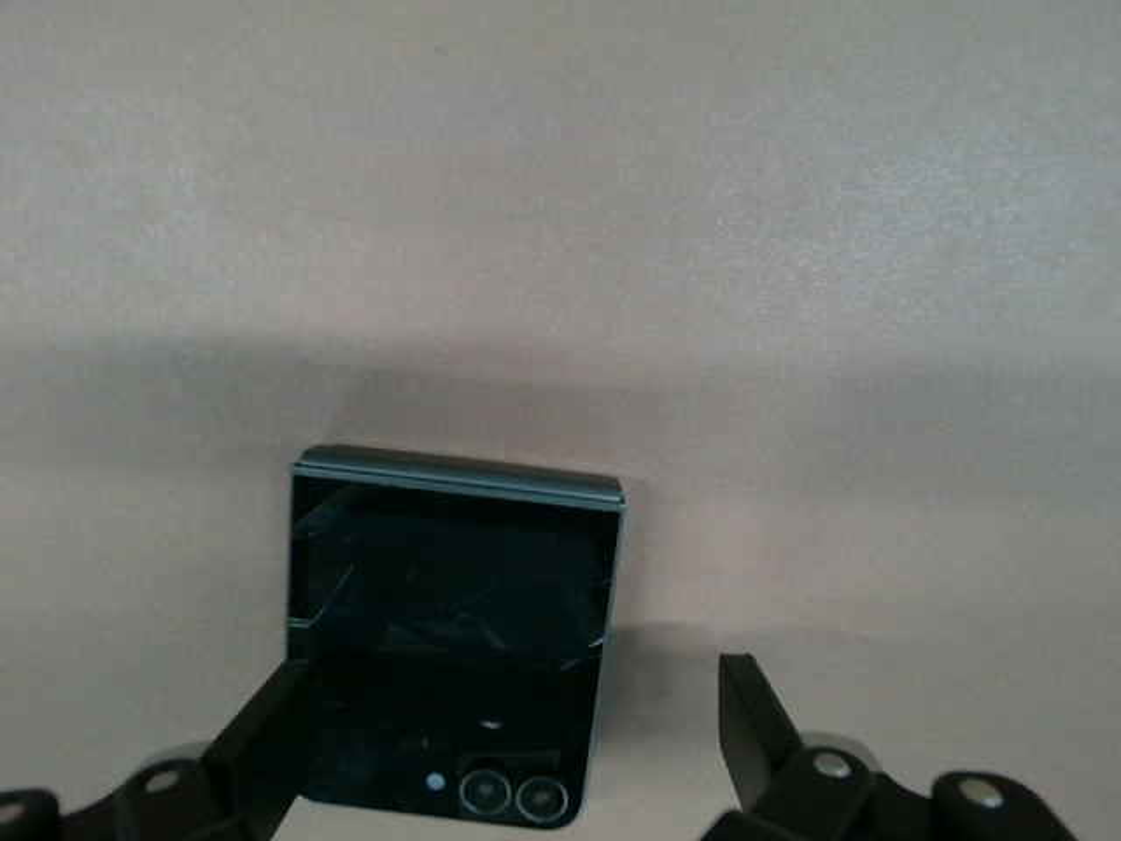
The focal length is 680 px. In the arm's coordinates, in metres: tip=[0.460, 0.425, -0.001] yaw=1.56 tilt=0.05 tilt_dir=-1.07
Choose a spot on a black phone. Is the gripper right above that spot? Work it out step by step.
Black phone: pixel (452, 631)
Spot straight below the gripper: (520, 670)
Error right in the picture ≈ -0.013 m
Error up in the picture ≈ 0.015 m
Picture right, in the arm's axes = (cos(yaw), sin(yaw)) = (cos(1.56), sin(1.56)) = (0.011, 1.000)
Picture up, in the arm's axes = (-sin(yaw), cos(yaw)) = (-1.000, 0.011)
Move = error right × picture right + error up × picture up = -0.013 × (0.011, 1.000) + 0.015 × (-1.000, 0.011) = (-0.015, -0.013) m
New position = tip + move = (0.460, 0.425) + (-0.015, -0.013) = (0.445, 0.412) m
Length of the move = √((-0.015)² + (-0.013)²) = 0.01985 m
Lined up (within 0.02 m)? 0.01985 < 0.02, so yes
